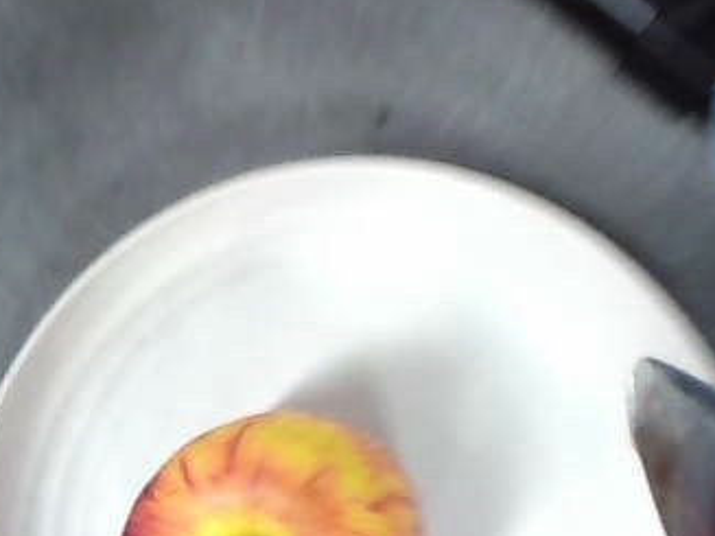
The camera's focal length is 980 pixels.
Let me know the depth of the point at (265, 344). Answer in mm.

268mm

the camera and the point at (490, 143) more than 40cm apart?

No

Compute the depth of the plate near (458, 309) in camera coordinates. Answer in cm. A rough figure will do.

27cm

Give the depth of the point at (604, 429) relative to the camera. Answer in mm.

260mm

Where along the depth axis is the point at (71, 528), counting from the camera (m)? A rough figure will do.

0.26m

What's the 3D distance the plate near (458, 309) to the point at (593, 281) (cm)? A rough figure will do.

4cm

